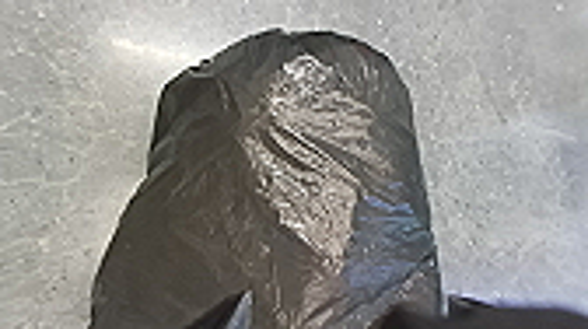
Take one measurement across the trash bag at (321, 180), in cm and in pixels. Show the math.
Physical size ≈ 21.9 cm
Edges: (145, 180), (421, 180)
Apparent size = 421 - 145 = 276 px
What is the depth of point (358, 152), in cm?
22.8
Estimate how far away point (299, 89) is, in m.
0.221
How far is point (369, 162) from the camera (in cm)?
23.0
